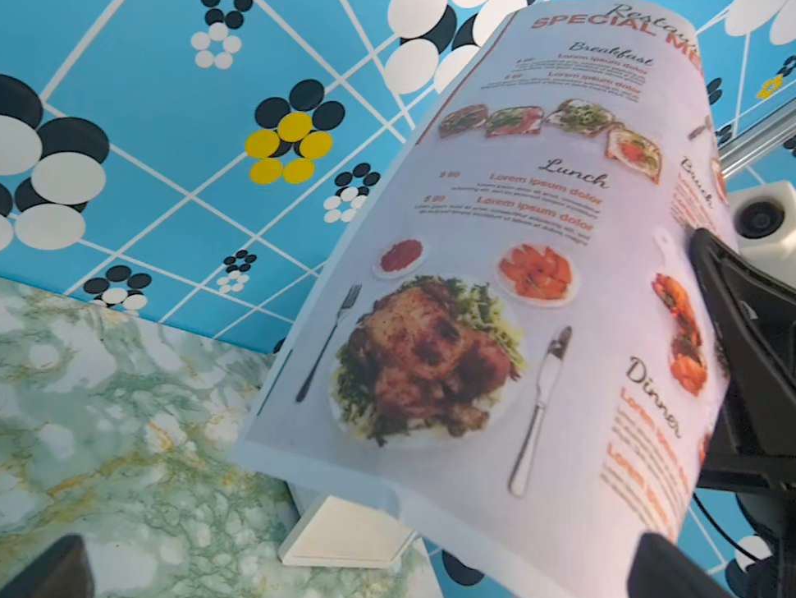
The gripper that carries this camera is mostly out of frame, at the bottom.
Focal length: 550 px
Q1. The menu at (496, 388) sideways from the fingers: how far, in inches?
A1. 1.6 inches right

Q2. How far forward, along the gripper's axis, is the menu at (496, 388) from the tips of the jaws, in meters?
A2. 0.057 meters

